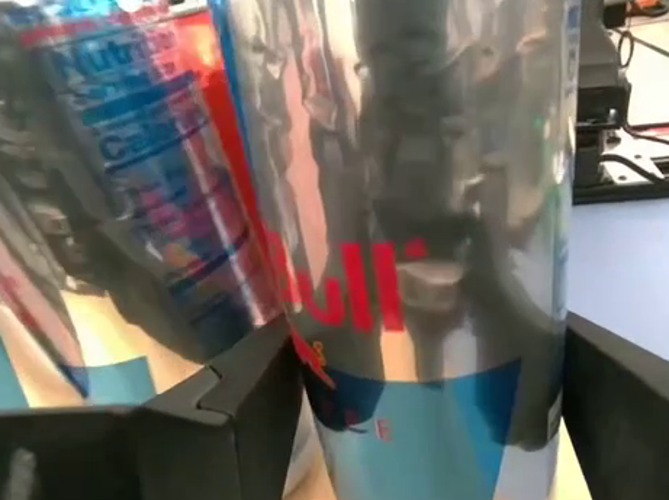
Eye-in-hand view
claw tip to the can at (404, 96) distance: 6.3 cm
